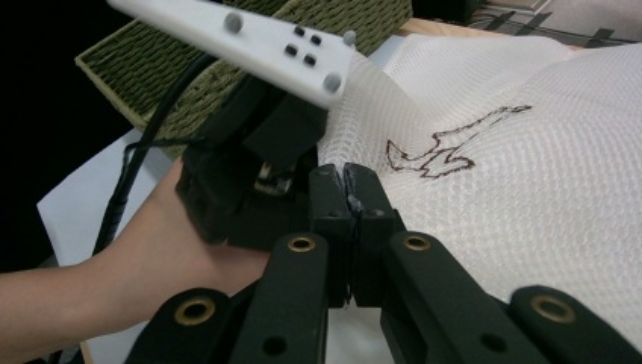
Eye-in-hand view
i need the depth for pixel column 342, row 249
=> 80 millimeters.
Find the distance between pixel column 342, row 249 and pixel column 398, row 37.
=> 441 millimeters.
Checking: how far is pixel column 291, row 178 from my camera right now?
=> 146 millimeters.
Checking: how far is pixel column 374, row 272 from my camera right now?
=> 79 millimeters.
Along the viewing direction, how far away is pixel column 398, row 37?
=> 451 millimeters.
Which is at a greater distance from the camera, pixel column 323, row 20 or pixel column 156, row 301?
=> Pixel column 323, row 20.
